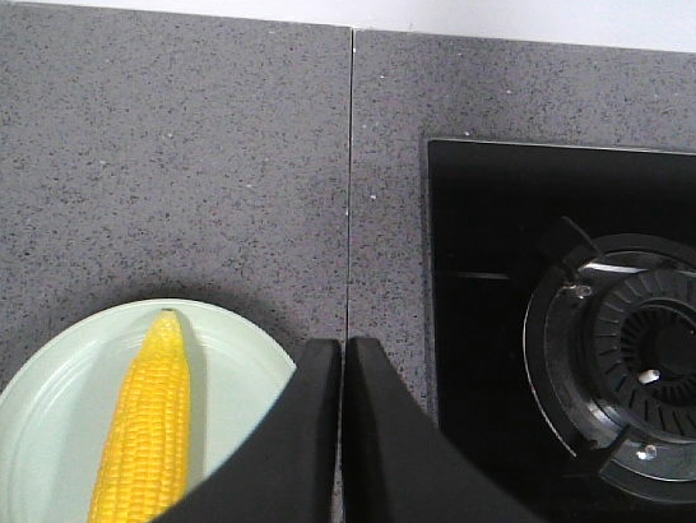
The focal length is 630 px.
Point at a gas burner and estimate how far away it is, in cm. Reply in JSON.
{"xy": [639, 333], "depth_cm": 40.8}
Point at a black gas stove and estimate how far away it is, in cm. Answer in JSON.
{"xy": [593, 269], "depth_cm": 43.4}
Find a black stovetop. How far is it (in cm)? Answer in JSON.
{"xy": [500, 195], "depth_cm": 47.2}
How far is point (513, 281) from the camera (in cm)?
44.4
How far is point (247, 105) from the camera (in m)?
0.48
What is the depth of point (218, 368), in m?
0.39
